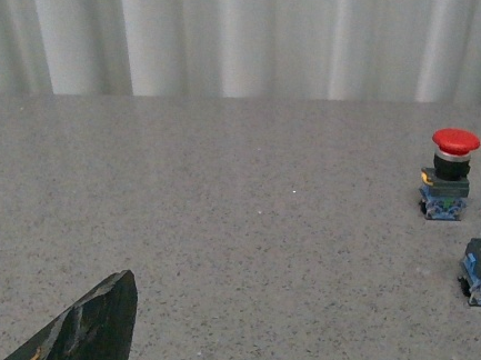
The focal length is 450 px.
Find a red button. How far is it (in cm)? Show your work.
Position in the image: (454, 141)
Endpoints: (434, 141), (479, 141)
Span in pixels = 479 - 434 = 45 px
Physical span ≈ 3.5 cm
Depth = focal length · physical span / span in pixels = 450 · 3.5 / 45 = 35.0 cm
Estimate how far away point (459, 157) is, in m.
0.363
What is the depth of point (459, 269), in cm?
33.6
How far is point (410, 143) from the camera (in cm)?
54.4
